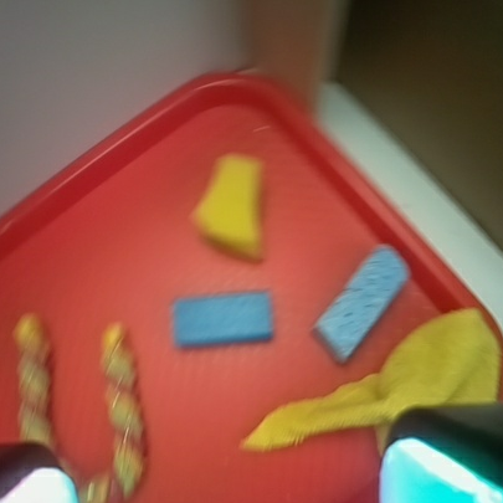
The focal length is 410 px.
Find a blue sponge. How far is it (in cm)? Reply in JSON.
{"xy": [360, 303], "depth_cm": 26.4}
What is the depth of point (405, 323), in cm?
27.0
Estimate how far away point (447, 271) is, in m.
0.26
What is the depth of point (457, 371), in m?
0.23
